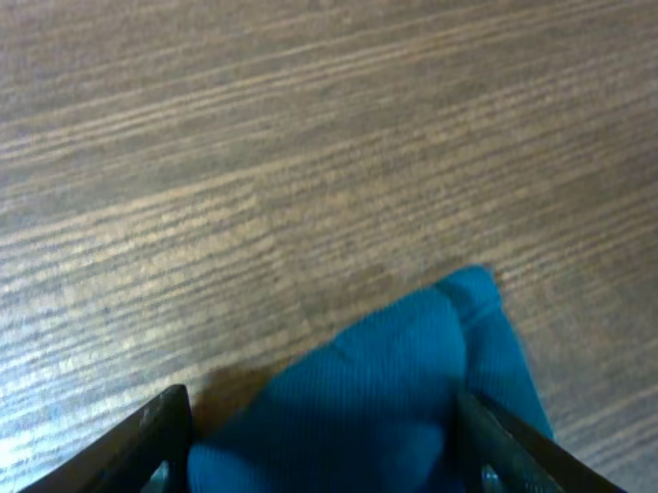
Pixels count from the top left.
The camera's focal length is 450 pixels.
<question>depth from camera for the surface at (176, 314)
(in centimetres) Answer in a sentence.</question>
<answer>The depth of the surface at (176, 314) is 10.6 centimeters.</answer>
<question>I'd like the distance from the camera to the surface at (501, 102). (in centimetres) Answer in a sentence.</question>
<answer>The distance from the camera to the surface at (501, 102) is 12.9 centimeters.</answer>
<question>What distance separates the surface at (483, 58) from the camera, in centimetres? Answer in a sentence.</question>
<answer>The surface at (483, 58) appears at a camera distance of 13.3 centimeters.</answer>
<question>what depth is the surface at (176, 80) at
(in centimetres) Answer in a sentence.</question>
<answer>From the viewpoint of this photo, the surface at (176, 80) is 12.3 centimeters away.</answer>
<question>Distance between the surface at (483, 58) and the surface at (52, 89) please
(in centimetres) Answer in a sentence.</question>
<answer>The estimated distance from the surface at (52, 89) to the surface at (483, 58) is 12.3 centimeters.</answer>
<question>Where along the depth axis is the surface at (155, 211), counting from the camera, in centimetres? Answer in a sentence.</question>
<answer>From the lens, the surface at (155, 211) is about 11.3 centimeters away.</answer>
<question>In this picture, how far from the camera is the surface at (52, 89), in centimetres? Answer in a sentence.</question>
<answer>From the lens, the surface at (52, 89) is about 12.0 centimeters away.</answer>
